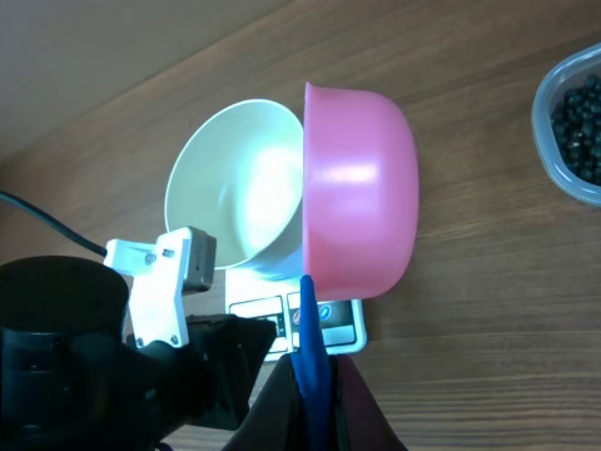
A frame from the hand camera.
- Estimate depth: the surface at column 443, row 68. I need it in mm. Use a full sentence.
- The camera sees the surface at column 443, row 68 at a depth of 411 millimetres.
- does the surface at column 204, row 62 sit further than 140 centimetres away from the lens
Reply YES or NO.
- NO
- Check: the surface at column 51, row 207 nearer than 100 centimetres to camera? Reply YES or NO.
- YES
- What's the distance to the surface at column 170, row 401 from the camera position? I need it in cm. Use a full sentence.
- The depth of the surface at column 170, row 401 is 24 centimetres.
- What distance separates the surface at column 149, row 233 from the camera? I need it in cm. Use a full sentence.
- The camera sees the surface at column 149, row 233 at a depth of 58 centimetres.
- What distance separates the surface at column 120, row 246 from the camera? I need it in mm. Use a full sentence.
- The distance between the lens and the surface at column 120, row 246 is 273 millimetres.
